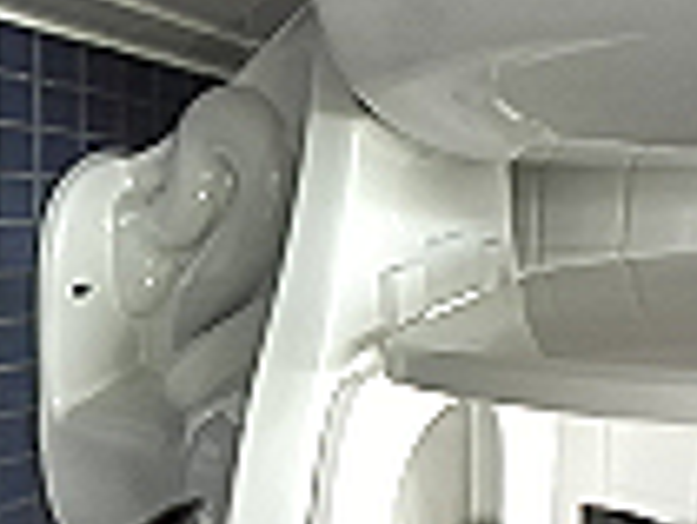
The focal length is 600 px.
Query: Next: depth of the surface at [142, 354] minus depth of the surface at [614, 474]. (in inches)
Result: 4.3 in.
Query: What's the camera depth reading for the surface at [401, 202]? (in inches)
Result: 16.0 in.
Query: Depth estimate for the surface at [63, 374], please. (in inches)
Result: 25.4 in.
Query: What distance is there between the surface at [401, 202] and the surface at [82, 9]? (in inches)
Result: 20.4 in.
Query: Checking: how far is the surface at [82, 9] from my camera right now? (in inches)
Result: 27.2 in.
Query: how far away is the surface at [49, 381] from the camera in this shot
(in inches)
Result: 25.3 in.
